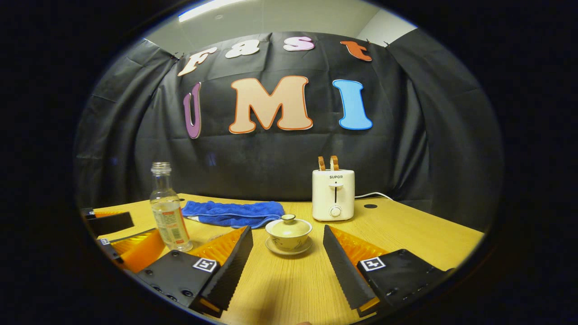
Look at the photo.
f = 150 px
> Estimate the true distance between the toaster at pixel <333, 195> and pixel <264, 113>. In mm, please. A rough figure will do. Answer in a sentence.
distance from the toaster at pixel <333, 195> to pixel <264, 113> is roughly 501 mm
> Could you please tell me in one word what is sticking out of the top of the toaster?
Bread
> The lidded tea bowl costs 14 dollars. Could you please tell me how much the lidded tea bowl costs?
The lidded tea bowl costs 14 dollars.
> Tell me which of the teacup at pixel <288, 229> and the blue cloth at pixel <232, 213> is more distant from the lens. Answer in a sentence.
As for the teacup at pixel <288, 229> and the blue cloth at pixel <232, 213>, the farther away is the blue cloth.
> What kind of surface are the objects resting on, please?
A light wooden table
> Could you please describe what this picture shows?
A fisheye view shows gripper jaws over a wooden table with a glass bottle, a blue cloth, a lidded cup on a saucer and a white toaster, in front of a black curtain with colorful letters.
